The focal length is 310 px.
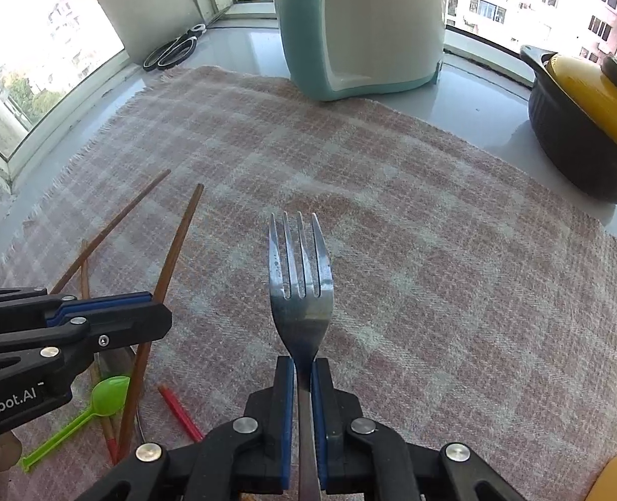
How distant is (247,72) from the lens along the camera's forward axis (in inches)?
12.48

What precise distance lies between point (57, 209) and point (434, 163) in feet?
1.233

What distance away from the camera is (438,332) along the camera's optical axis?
0.164 m

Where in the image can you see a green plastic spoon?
[102, 402]

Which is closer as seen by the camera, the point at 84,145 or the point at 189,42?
the point at 84,145

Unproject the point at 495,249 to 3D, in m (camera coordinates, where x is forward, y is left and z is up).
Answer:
(0.184, -0.127, 0.004)

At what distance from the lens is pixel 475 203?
0.660 feet

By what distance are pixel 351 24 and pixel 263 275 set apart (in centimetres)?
20.1

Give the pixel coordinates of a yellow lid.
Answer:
(592,90)

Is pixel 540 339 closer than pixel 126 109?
Yes

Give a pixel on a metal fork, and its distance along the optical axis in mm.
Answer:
(301,319), 120 mm

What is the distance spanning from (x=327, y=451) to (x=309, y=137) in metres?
0.229

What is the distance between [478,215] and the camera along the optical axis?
196 mm

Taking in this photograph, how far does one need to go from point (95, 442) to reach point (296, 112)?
314mm

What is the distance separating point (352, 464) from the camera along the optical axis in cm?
6.4

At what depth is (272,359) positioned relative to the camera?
16.7 centimetres

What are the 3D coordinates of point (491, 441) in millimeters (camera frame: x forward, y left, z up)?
(129, -107, -105)

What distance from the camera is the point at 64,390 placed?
69 millimetres

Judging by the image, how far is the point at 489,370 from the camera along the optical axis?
5.87 inches

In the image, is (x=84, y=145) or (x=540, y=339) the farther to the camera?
(x=84, y=145)
